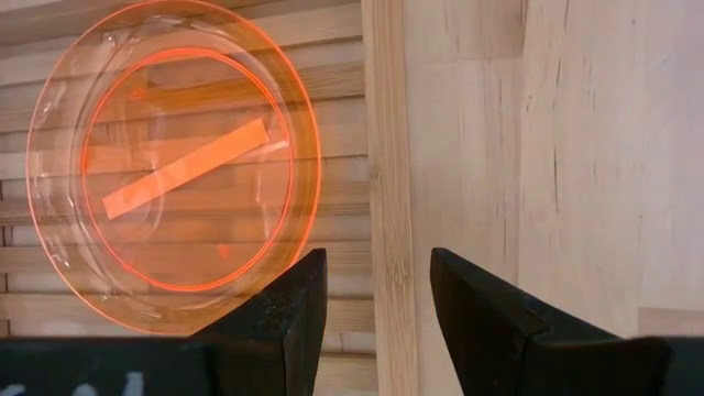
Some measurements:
Prompt: So how far away from us is the point at <157, 131> in this picture (mm)? Answer in a sentence.
Response: The point at <157, 131> has a depth from the camera of 182 mm.

Prompt: Along the viewing direction, how far away is the point at <521, 94> (mm)? Answer in a sentence.
Response: The point at <521, 94> appears at a camera distance of 149 mm.

Prompt: How far does the point at <495, 237> lie from the point of view of this shot (mm)? Answer in a sentence.
Response: From the lens, the point at <495, 237> is about 152 mm away.

Prompt: distance camera the point at <229, 34>
Report lengths in mm. Answer in a sentence.
Response: The z-distance from the camera to the point at <229, 34> is 171 mm.

Prompt: Can you tell how far the point at <584, 182> is from the camera (mm)? Answer in a sentence.
Response: The photo places the point at <584, 182> at a depth of 144 mm.

